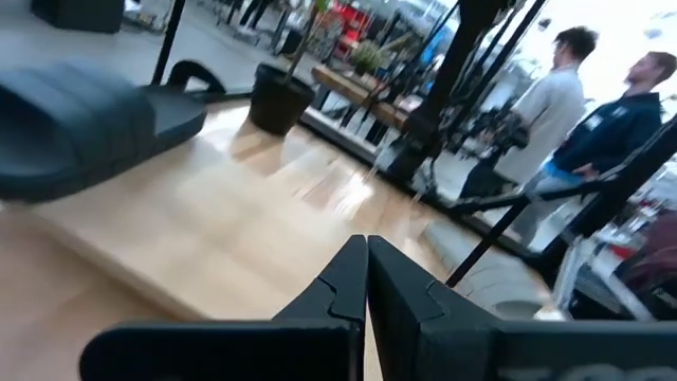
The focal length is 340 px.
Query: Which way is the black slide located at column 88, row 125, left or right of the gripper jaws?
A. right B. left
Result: B.
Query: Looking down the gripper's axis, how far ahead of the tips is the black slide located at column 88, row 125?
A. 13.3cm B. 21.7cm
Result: A.
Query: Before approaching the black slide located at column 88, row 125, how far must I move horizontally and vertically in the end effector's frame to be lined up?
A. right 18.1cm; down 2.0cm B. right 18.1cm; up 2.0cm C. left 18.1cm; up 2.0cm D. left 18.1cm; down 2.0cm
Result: C.
